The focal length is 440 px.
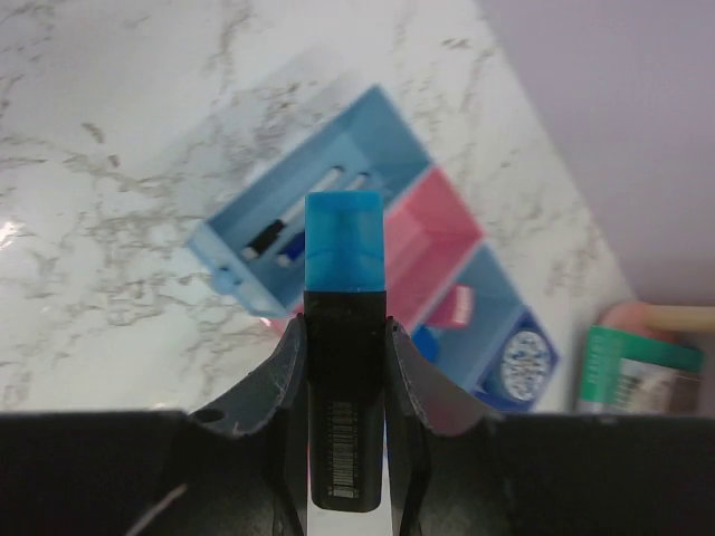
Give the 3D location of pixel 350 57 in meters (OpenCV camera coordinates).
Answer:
(-0.005, -0.187, 0.384)

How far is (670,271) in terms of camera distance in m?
0.541

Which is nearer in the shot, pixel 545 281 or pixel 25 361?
pixel 25 361

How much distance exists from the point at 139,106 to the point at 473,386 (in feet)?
1.042

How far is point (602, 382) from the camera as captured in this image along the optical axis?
48.0 centimetres

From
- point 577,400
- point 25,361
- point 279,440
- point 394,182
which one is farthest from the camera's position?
point 577,400

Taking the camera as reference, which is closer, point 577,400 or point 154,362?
point 154,362

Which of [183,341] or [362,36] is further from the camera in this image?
[362,36]

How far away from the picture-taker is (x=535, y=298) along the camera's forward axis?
0.495m

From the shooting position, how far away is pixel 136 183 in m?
0.296

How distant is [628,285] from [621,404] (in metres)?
0.185

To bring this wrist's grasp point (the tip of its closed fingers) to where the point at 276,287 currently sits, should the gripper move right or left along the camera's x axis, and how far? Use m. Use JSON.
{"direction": "left", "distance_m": 0.057}

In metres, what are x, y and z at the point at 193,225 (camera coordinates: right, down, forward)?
(-0.117, -0.032, 0.314)

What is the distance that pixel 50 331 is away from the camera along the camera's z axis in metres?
0.269

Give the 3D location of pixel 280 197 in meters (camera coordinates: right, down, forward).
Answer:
(-0.059, -0.057, 0.343)

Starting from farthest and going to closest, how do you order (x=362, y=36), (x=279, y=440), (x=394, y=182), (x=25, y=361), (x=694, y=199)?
(x=694, y=199) > (x=362, y=36) > (x=394, y=182) > (x=25, y=361) > (x=279, y=440)

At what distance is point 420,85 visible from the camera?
42.3cm

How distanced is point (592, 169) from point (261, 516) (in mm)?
558

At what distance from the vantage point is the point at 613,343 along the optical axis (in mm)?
487

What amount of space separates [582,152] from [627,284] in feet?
0.682

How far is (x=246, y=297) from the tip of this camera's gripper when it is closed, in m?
0.160

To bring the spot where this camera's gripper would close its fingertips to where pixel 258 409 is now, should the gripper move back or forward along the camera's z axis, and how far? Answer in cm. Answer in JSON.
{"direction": "back", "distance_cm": 7.3}

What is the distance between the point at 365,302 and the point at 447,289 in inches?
8.34

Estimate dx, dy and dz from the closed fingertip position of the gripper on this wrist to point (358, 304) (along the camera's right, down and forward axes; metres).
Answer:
(0.003, -0.010, -0.018)

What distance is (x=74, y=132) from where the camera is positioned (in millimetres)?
279

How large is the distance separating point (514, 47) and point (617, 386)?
39.6cm

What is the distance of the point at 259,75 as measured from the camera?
1.124ft
